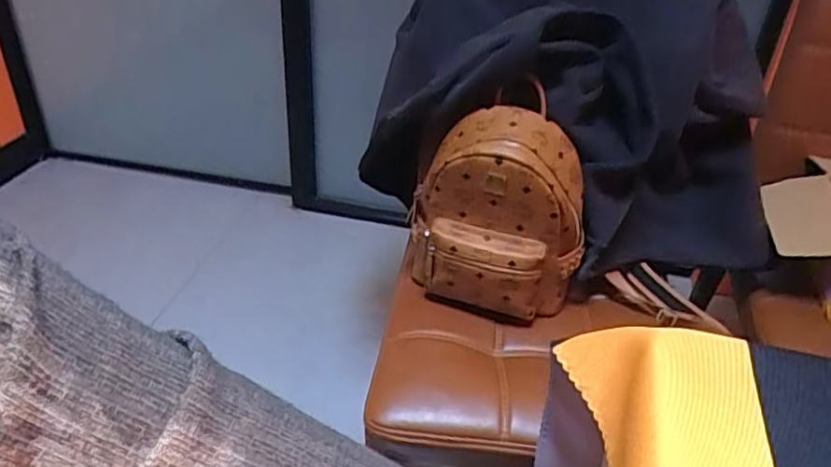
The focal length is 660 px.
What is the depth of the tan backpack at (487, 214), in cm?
84.6
